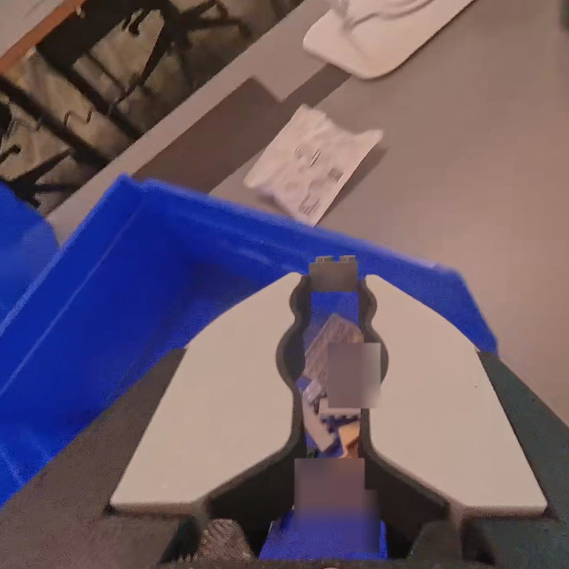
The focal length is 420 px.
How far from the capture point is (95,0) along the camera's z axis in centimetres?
149.1

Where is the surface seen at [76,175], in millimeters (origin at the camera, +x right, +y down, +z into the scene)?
(-1036, -549, 2340)

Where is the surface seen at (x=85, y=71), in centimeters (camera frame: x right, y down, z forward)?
(-128.7, -141.4, 308.9)

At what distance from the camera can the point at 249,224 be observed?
0.260 meters

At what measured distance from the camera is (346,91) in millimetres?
428

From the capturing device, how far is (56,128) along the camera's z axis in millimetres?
1846

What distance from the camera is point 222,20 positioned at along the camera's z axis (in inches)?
85.89

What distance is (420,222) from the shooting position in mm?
306

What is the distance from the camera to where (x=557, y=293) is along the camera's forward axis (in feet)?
0.756

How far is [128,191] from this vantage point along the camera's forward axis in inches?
13.61

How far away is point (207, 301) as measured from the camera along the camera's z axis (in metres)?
0.379

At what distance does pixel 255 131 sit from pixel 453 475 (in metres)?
0.461

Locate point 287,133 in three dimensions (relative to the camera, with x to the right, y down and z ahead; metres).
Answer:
(0.008, -0.139, 0.397)

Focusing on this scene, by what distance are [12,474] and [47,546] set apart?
267 millimetres

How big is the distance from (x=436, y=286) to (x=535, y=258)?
0.391 ft
